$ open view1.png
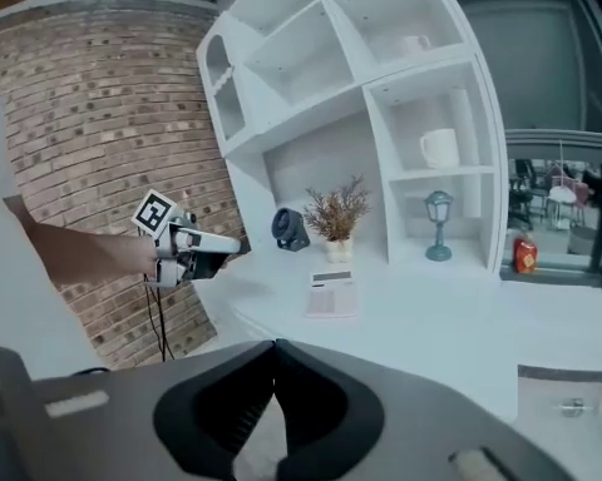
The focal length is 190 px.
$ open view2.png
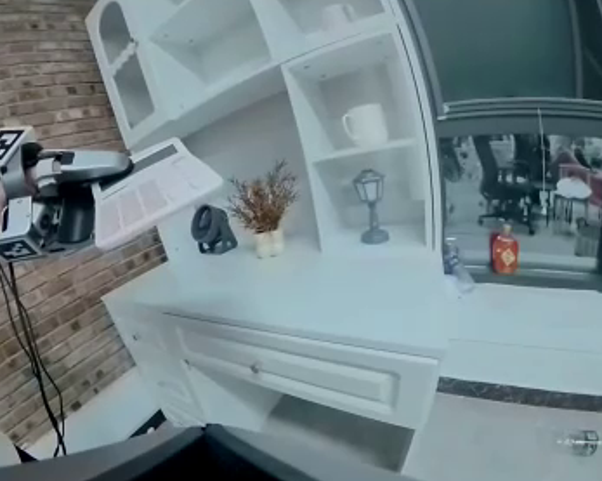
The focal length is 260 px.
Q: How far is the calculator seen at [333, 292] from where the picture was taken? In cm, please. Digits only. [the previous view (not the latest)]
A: 45.4
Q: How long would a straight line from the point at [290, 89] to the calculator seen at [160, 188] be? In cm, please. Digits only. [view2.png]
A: 56.7
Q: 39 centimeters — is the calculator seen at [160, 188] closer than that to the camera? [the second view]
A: yep
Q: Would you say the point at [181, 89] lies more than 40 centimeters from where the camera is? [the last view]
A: yep
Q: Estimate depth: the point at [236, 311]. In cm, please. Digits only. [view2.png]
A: 50.8
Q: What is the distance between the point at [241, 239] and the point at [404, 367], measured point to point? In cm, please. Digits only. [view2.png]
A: 84.0
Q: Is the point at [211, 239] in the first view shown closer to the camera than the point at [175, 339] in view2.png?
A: yep
